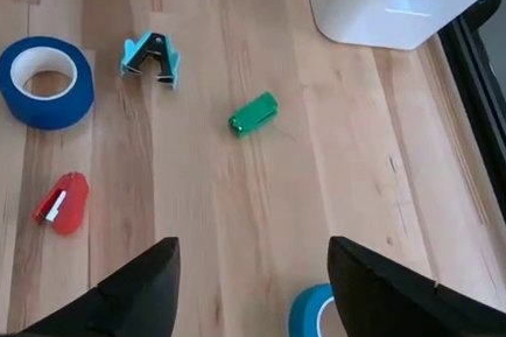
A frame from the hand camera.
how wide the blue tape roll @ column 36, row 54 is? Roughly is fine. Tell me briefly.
I'd put it at 6 cm.
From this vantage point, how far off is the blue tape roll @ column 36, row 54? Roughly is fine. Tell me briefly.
Looks like 26 cm.
